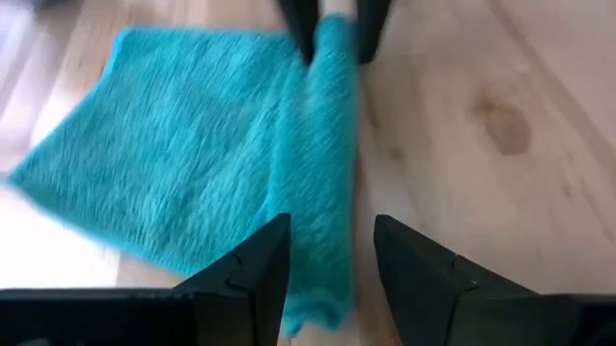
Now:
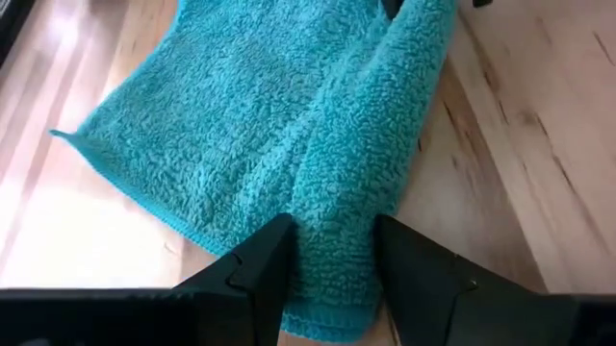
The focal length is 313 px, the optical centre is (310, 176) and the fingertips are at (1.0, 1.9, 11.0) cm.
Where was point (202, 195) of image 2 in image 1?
[156, 220]
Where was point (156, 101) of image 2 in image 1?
[99, 138]
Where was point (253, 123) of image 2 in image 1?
[197, 152]
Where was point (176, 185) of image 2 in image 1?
[128, 213]
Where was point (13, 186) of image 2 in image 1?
out of view
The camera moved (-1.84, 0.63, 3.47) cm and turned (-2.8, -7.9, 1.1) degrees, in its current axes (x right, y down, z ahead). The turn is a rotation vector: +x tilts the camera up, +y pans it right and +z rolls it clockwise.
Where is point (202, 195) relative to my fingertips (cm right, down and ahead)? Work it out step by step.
In image 1: (156, 220)
Lens distortion: too large to triangulate
Depth ≈ 13.5 cm
Right of the camera = (x - centre x) * depth / focal length = (202 - 310) * 13.5 / 313 = -4.7 cm
Down from the camera = (y - centre y) * depth / focal length = (195 - 176) * 13.5 / 313 = 0.8 cm
From the fingertips = (right, down, depth) - fingertips = (-4.7, 0.8, 13.5) - (1.0, 1.9, 11.0) = (-5.7, -1.1, 2.5) cm
Would closing now pinch that exact spot? no
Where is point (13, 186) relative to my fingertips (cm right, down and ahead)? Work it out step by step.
In image 1: out of view, so can't triangulate
Depth ≈ 20.9 cm
Right of the camera ≈ -20.1 cm
Down from the camera ≈ 0.7 cm
From the fingertips = (right, down, depth) - fingertips = (-20.1, 0.7, 20.9) - (1.0, 1.9, 11.0) = (-21.1, -1.2, 9.9) cm
Would closing now pinch that exact spot? no
